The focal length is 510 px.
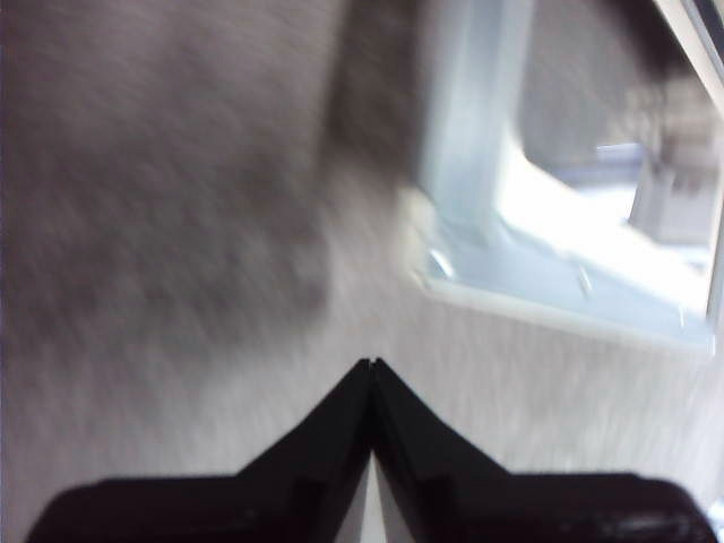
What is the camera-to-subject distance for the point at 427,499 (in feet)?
0.214

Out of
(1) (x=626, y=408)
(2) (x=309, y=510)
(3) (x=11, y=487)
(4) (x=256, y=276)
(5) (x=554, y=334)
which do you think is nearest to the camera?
(2) (x=309, y=510)

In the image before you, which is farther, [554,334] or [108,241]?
[554,334]

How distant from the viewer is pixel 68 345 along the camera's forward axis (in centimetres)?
11.0

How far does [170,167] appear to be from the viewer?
0.393ft

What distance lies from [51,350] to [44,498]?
0.032 meters

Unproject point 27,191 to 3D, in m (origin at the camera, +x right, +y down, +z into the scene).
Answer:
(-0.067, -0.016, 0.101)

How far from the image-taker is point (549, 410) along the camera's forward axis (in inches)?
10.91

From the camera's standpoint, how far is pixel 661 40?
0.314 metres

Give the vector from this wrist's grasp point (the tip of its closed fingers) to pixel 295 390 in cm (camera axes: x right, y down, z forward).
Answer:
(-2.3, 0.6, 3.1)

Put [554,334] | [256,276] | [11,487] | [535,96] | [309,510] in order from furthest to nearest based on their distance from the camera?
[554,334] > [535,96] > [256,276] > [11,487] > [309,510]

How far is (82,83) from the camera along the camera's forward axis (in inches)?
4.15

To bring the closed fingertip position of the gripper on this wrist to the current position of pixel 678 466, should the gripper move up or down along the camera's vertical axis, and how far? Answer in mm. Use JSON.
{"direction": "down", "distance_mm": 156}

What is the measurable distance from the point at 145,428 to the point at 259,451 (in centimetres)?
3.6

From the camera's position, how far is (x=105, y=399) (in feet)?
0.382

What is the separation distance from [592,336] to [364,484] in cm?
23.3

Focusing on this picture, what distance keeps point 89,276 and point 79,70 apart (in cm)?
4.2

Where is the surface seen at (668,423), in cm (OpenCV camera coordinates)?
(25.7, 13.1, 44.5)

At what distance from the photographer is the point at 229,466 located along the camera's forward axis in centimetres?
14.1

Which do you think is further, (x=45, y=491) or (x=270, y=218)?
(x=270, y=218)

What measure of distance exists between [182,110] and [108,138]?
0.018 metres

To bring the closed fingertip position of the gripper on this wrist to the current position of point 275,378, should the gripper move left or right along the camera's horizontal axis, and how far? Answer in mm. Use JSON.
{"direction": "left", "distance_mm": 28}

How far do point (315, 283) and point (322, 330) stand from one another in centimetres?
1.6

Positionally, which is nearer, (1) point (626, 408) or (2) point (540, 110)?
(2) point (540, 110)

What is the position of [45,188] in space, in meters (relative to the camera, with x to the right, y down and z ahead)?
(-0.065, -0.017, 0.103)

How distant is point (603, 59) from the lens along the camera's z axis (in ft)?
0.871

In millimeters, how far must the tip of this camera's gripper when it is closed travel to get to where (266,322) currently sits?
39
